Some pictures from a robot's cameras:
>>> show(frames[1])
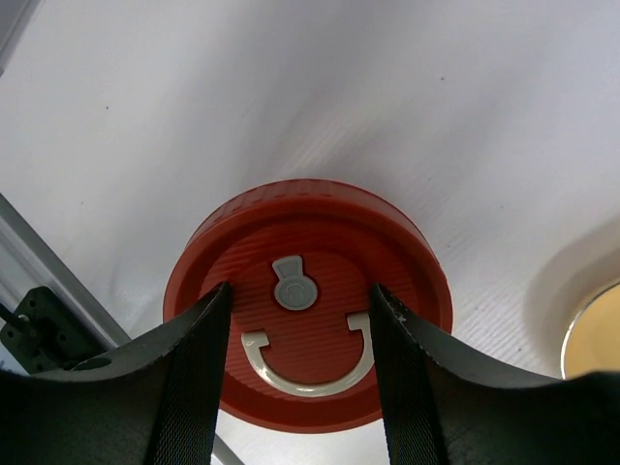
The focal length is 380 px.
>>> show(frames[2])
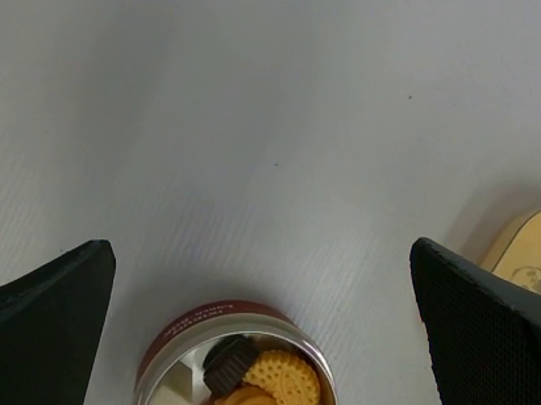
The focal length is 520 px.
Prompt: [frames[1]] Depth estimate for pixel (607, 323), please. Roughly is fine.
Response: around 21 cm

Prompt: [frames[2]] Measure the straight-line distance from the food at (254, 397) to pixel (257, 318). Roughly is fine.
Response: around 5 cm

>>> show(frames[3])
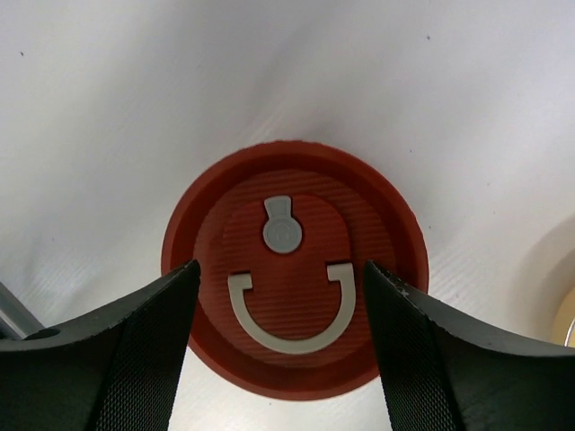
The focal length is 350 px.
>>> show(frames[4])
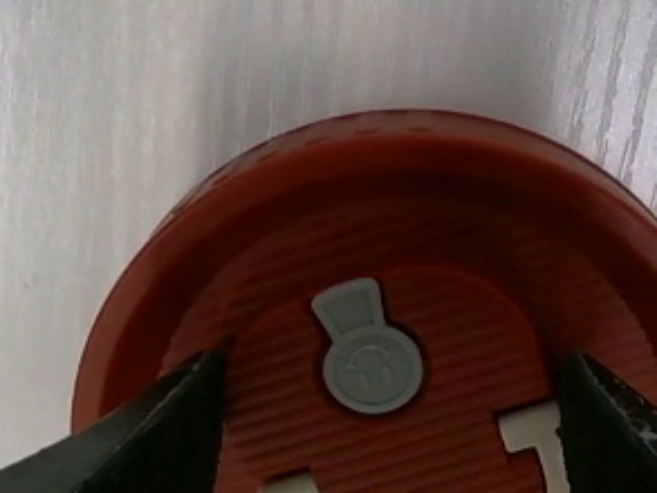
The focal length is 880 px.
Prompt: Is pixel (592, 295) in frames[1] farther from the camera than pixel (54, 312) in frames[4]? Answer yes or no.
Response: yes

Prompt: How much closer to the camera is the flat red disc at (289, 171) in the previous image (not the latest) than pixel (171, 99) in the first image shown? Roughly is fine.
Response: 13 cm

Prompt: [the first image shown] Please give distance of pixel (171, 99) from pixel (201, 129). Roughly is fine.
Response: around 3 cm

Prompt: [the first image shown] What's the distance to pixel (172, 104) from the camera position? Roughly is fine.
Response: around 27 cm

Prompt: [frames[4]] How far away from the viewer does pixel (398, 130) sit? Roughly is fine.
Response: around 13 cm

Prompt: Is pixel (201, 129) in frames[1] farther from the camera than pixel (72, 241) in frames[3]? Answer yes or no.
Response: yes

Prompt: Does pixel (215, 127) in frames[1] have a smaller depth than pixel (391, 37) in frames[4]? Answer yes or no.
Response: no

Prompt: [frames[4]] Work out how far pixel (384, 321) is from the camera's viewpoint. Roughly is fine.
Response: around 14 cm

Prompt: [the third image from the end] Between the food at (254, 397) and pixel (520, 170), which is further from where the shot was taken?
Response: pixel (520, 170)

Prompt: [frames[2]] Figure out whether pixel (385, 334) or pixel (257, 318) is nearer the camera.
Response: pixel (257, 318)

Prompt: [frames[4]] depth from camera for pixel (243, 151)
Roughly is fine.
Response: around 15 cm

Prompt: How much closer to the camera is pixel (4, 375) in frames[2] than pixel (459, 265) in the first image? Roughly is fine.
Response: 15 cm

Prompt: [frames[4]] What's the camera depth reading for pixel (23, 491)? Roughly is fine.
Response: around 9 cm

